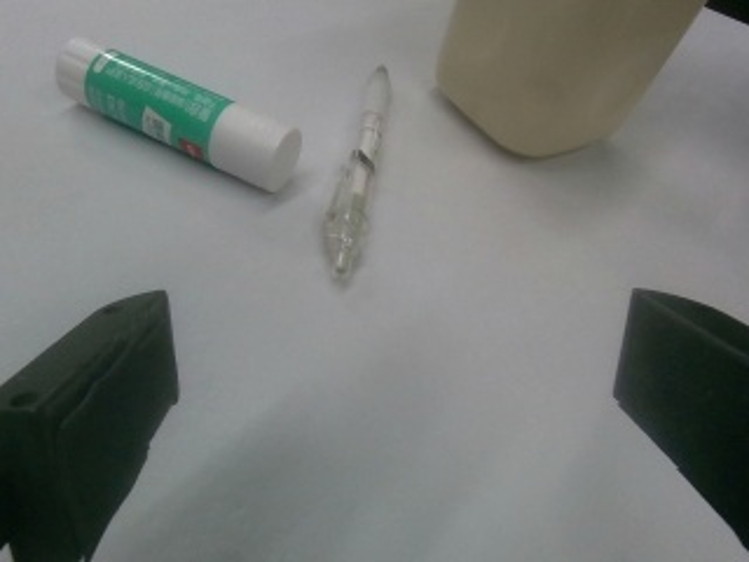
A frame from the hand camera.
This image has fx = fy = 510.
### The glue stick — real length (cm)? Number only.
9.8

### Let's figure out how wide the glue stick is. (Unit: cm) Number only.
2.3

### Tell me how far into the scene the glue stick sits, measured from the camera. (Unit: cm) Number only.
18.1

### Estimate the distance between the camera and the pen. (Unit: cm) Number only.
19.1

